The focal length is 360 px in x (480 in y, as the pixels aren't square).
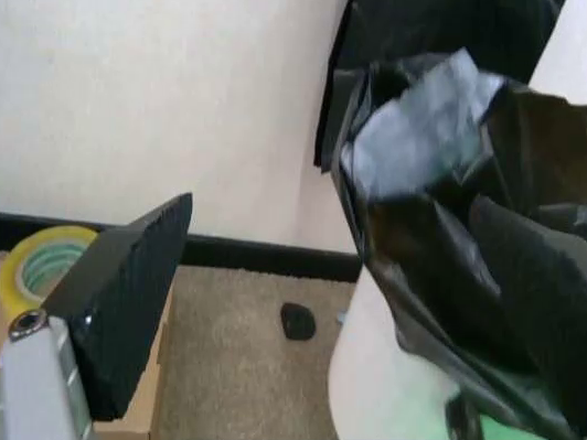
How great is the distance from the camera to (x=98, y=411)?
0.082m

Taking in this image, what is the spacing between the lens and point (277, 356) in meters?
0.575

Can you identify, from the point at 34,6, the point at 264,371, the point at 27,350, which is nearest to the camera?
the point at 27,350

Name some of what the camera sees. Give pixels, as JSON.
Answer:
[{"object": "bag", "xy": [462, 217]}]

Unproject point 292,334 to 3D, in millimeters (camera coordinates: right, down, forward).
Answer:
(2, 144, 603)

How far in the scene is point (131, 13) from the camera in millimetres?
452

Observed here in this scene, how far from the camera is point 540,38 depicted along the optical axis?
46.4 cm

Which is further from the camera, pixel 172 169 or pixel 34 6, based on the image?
pixel 172 169

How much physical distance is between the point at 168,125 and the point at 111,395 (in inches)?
19.14

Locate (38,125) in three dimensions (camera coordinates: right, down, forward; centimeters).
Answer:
(-35.6, -10.0, 50.3)

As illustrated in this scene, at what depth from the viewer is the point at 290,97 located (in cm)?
53.0

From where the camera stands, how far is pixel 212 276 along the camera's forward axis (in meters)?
0.642

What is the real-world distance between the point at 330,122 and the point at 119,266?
42.3 centimetres

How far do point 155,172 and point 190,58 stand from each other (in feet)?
0.495

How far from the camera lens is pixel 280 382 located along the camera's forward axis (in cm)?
55.0

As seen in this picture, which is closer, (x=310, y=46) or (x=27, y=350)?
(x=27, y=350)

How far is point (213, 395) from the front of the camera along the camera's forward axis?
1.689 ft

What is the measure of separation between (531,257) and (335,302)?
0.588 metres
